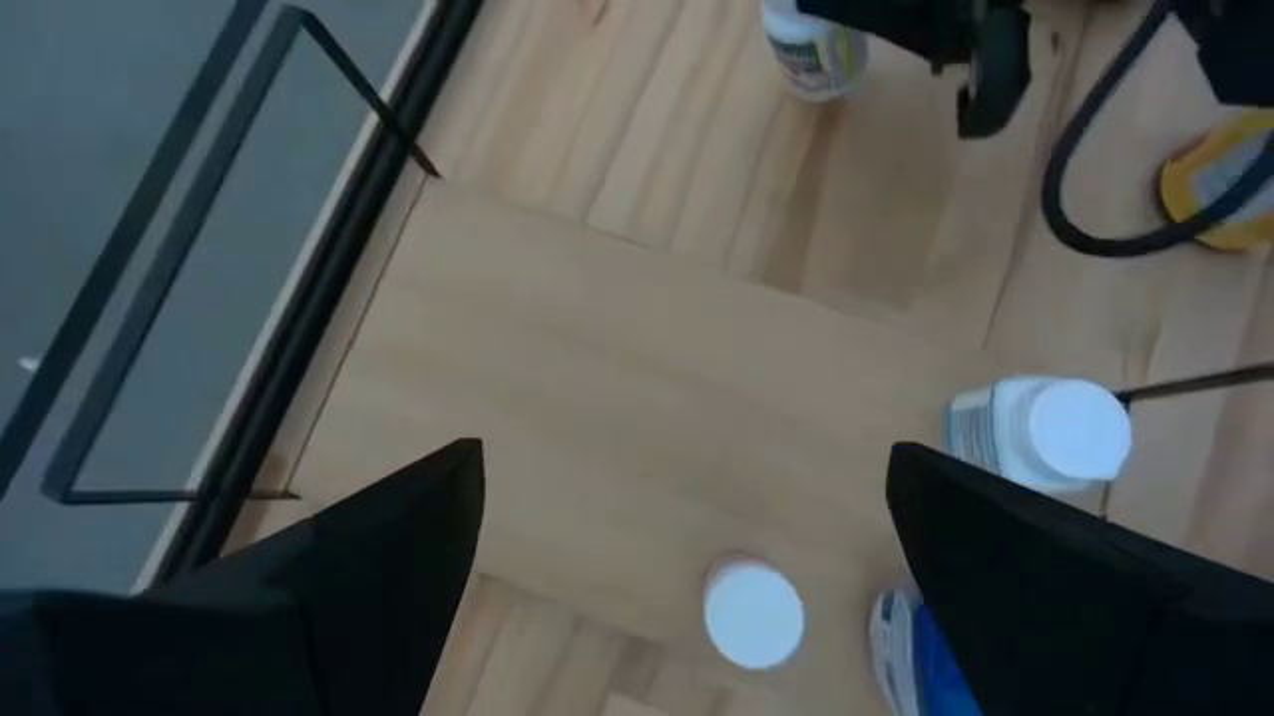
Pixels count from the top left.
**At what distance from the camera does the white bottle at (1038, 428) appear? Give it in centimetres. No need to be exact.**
About 25 cm.

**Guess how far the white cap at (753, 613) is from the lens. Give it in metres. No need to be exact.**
About 0.25 m.

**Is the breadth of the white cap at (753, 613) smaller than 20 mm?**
No.

